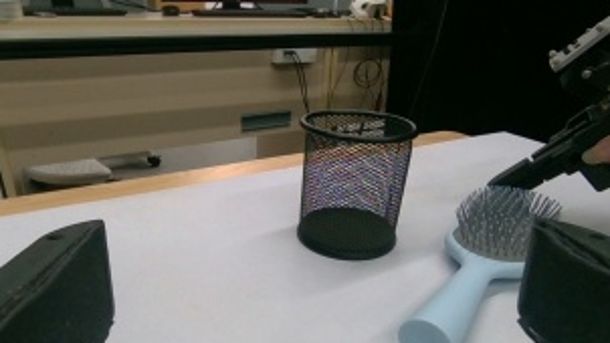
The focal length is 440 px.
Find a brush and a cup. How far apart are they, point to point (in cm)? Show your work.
Brush: pixel (469, 269), depth ≈ 29.3 cm
Cup: pixel (356, 186), depth ≈ 31.9 cm
Gap in the image plane ≈ 9.1 cm
Depth gap = 31.9 - 29.3 = 2.6 cm
Straight-line distance = sqrt(gap in the image plane^2 + depth gap^2) = sqrt(9.1^2 + 2.6^2) = 9.5 cm
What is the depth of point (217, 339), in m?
0.258
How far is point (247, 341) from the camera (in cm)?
25.7
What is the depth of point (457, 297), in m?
0.257
